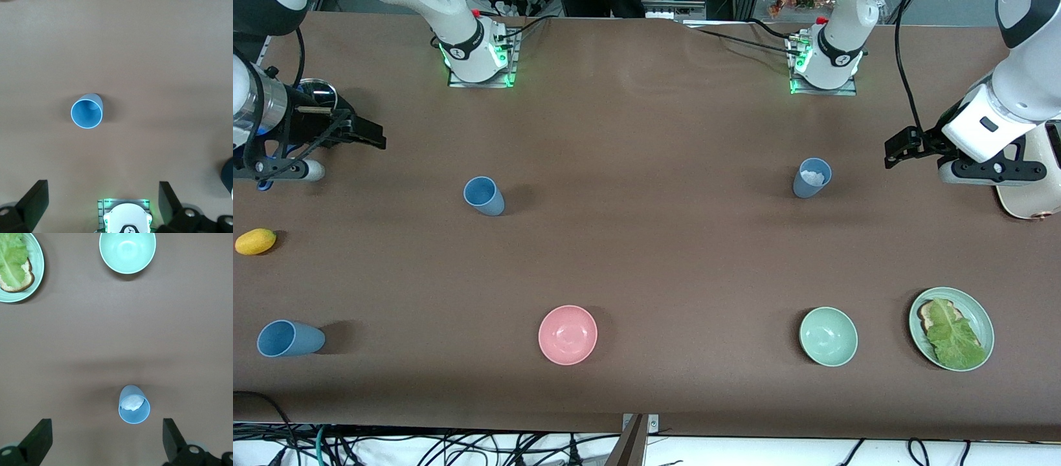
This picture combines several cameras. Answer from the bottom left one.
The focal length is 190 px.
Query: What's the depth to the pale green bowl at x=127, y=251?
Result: 496 millimetres
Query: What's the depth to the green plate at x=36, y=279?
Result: 503 millimetres
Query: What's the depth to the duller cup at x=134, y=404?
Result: 525 millimetres
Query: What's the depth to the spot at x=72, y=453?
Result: 603 millimetres
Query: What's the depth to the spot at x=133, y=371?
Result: 556 millimetres
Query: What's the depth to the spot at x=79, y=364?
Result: 553 millimetres
